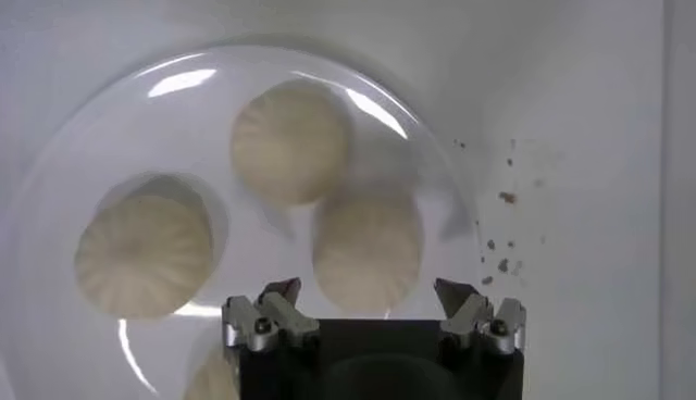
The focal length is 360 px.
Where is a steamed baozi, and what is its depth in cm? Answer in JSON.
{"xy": [290, 141], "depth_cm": 23.2}
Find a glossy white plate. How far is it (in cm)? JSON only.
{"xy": [65, 153], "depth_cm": 23.2}
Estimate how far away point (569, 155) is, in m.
0.310
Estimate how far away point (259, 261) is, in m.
0.266
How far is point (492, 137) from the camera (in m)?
0.299
